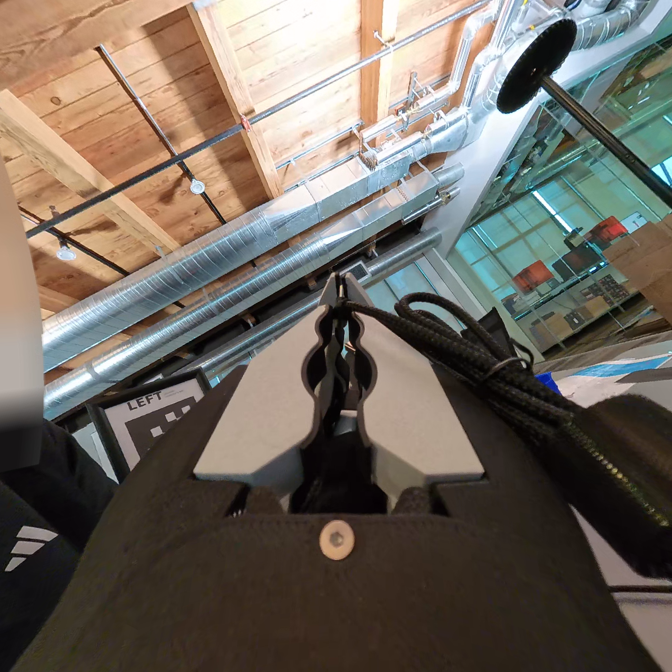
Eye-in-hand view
**If I'm looking through this camera, how far away is the point at x=312, y=214? Tell me briefly.**
Approximately 10.1 feet.

**Find the depth of the point at x=553, y=96. Tell me briefly.**
Close to 4.9 feet.

**What's the range from the camera to the point at x=136, y=59? Tell me briefly.**
Around 6.3 feet.

**Of the point at x=169, y=366 and the point at x=479, y=372, which one is farther from the camera? Answer in a sentence.**
The more distant is the point at x=169, y=366.

**camera distance: the point at x=519, y=400 less than the point at x=491, y=34? Yes or no?**
yes

